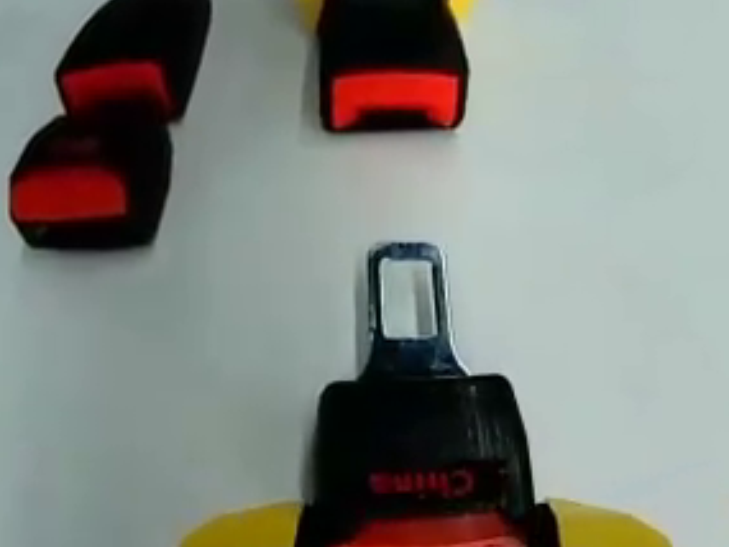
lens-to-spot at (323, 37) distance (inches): 7
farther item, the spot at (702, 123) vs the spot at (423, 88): spot at (702, 123)
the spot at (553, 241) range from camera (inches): 7
